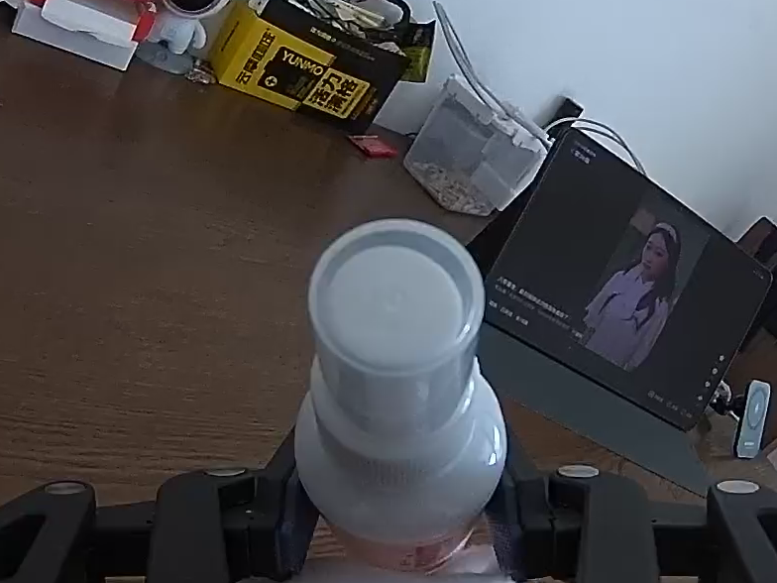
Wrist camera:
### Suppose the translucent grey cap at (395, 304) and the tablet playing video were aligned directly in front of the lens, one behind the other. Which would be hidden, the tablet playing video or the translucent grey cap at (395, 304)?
the tablet playing video

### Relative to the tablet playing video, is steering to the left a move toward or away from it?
away from

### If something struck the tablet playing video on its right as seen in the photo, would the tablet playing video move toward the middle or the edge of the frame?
the middle

